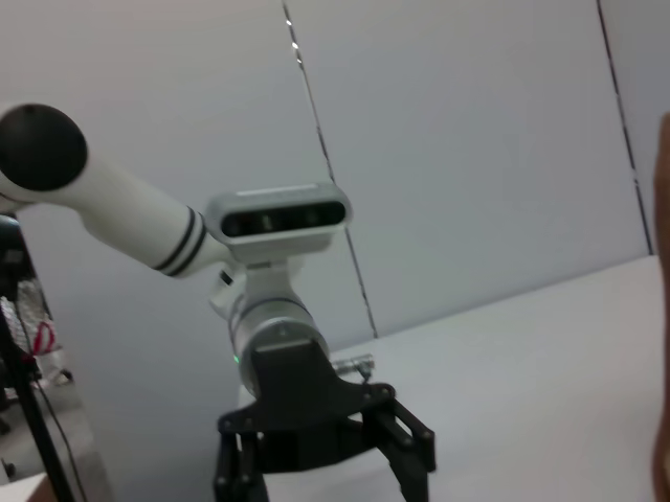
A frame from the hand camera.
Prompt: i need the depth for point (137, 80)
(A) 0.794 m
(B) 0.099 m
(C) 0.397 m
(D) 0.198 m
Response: (A) 0.794 m

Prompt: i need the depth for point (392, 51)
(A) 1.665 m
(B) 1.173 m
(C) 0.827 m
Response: (C) 0.827 m

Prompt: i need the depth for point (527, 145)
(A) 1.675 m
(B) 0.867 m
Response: (B) 0.867 m

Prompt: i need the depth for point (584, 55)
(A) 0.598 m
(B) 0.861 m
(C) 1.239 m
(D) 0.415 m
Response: (B) 0.861 m

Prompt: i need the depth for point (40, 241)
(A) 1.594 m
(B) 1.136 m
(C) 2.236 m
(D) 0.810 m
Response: (D) 0.810 m

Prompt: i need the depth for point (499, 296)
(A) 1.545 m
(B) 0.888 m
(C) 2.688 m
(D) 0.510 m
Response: (B) 0.888 m

